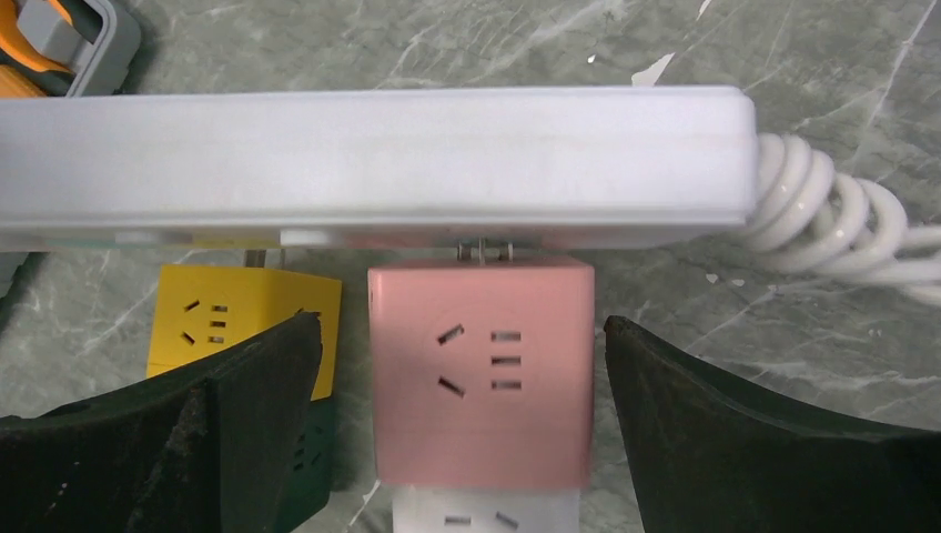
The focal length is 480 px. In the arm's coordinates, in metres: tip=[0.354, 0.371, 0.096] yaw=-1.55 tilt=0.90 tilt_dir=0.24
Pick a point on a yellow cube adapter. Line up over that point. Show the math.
Yellow cube adapter: at (220, 302)
Going straight down, the gripper lands at: (460, 324)
Offset right in the image ≈ -0.110 m
Offset up in the image ≈ 0.003 m
Image right, in the arm's axes = (cos(yaw), sin(yaw)) = (cos(-1.55), sin(-1.55)) = (0.021, -1.000)
Image up, in the arm's axes = (-sin(yaw), cos(yaw)) = (1.000, 0.021)
Move = offset right * image right + offset up * image up = -0.110 * (0.021, -1.000) + 0.003 * (1.000, 0.021) = (0.001, 0.110) m
Goal = tip + move = (0.354, 0.371) + (0.001, 0.110) = (0.355, 0.481) m
Length of the move = sqrt(0.001^2 + 0.110^2) = 0.110 m
Lined up before moving (within 0.02 m)? 0.110 >= 0.02, so no
